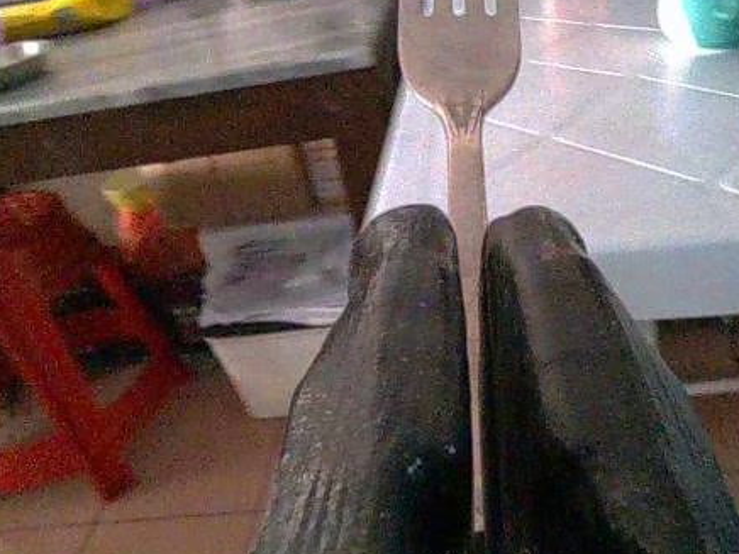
Query: What is the distance between the camera and point (65, 95), in mm? Reply in plain English.
Result: 718 mm from the camera.
Query: Please report the distance between the lens and point (512, 337). Measure in mm. Reply in plain English.
Result: It's about 72 mm away.
Query: Quick one: depth of point (695, 44), in mm? Reply in plain English.
Result: That's 434 mm.
Query: From this vantage point, how far off is point (92, 537), in mm? Reply in plain English.
Result: 1136 mm, roughly.
Query: Let me know whether point (697, 155) is farther from the camera than 140 mm.
Result: Yes
